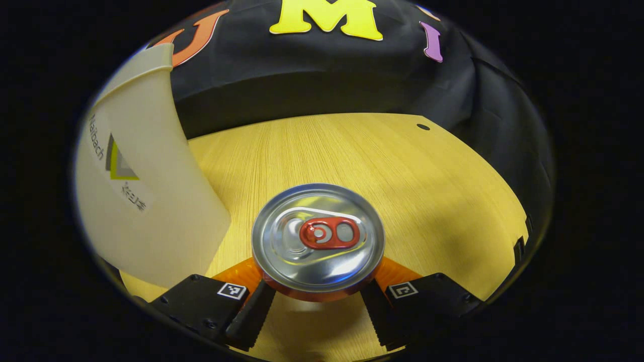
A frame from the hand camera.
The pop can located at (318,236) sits 8.4 cm from the camera.
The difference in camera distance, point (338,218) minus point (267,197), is -13.6 cm.
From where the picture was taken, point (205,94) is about 29.7 cm away.
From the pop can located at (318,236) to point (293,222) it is 1.7 cm.
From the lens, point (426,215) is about 19.4 cm away.
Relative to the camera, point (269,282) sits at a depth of 7.7 cm.
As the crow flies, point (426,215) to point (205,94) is 60.7 cm.
